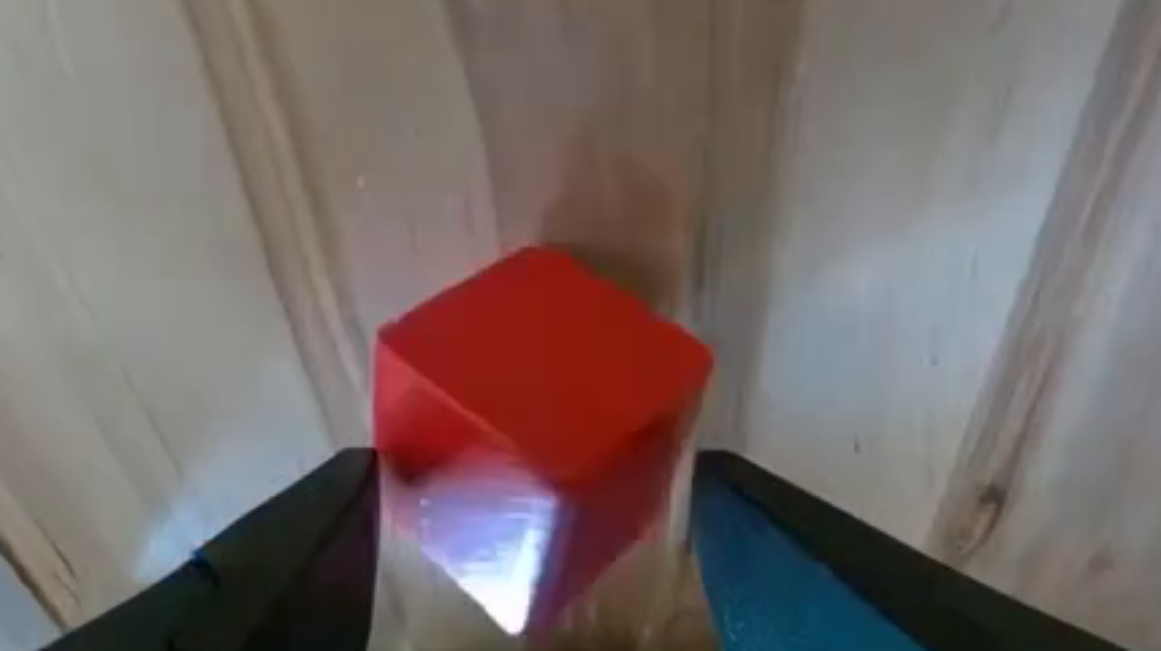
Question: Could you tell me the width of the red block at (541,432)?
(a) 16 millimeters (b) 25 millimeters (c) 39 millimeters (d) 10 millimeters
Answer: c

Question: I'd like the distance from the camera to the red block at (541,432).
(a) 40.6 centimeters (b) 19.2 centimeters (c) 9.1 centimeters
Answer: c

